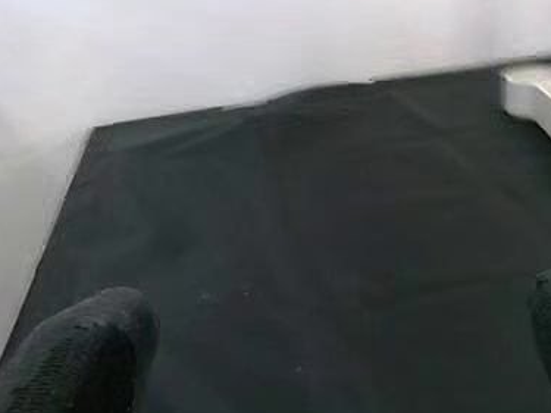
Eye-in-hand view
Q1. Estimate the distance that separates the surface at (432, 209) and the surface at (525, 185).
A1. 0.070 m

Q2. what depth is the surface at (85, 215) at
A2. 0.449 m

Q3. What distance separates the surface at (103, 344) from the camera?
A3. 0.079 m

